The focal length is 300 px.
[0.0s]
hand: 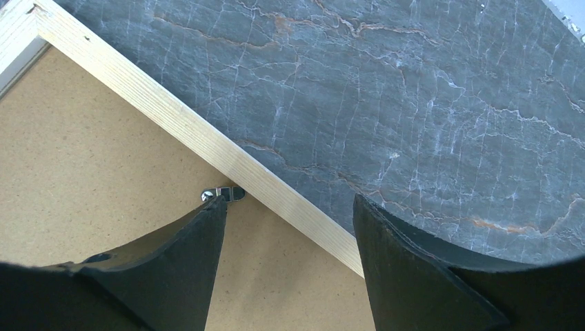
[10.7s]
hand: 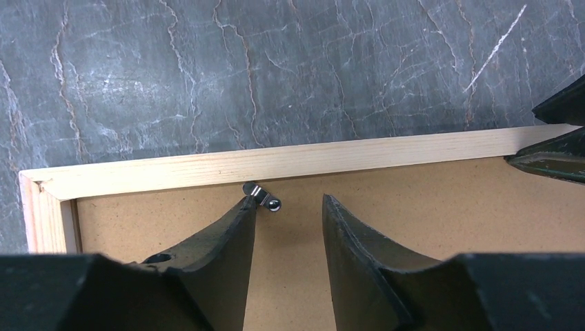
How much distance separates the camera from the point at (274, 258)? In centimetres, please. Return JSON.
{"estimate_cm": 16.6}

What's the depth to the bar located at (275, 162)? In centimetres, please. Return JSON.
{"estimate_cm": 15.5}

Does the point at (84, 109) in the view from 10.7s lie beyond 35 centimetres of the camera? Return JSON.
{"estimate": false}

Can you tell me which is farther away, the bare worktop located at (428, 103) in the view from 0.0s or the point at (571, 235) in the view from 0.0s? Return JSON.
{"estimate": "point at (571, 235) in the view from 0.0s"}

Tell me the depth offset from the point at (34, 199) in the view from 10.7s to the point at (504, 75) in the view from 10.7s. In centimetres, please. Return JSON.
{"estimate_cm": 4.7}

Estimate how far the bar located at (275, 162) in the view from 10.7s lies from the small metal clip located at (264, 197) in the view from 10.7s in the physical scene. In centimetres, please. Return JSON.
{"estimate_cm": 2.0}

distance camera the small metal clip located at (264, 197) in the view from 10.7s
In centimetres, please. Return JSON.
{"estimate_cm": 16.0}

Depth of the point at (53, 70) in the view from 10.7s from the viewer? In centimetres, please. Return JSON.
{"estimate_cm": 14.7}

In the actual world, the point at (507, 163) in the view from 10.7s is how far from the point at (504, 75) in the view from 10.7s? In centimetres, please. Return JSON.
{"estimate_cm": 5.6}

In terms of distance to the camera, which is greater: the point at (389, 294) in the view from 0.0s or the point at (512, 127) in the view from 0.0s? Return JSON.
{"estimate": "point at (512, 127) in the view from 0.0s"}

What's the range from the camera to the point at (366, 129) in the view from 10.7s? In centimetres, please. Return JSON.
{"estimate_cm": 17.4}

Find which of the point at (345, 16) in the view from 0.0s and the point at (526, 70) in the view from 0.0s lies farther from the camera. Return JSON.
{"estimate": "point at (526, 70) in the view from 0.0s"}

